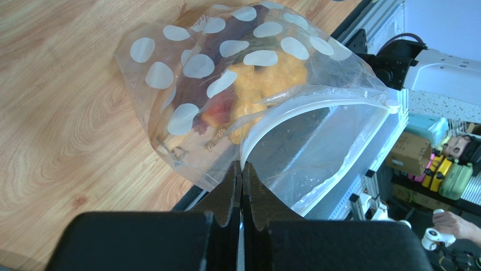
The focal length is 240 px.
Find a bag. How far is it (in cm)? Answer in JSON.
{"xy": [456, 180], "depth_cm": 332.5}
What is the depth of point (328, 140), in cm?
20.4
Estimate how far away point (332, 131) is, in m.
0.205
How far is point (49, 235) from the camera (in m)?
0.281
